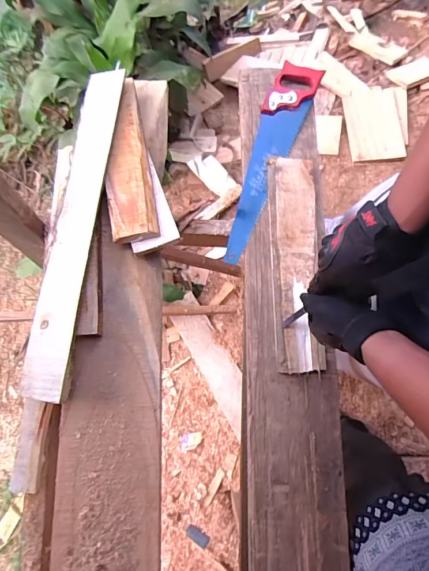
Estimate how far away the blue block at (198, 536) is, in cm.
119.6
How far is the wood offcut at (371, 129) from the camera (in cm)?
150.8
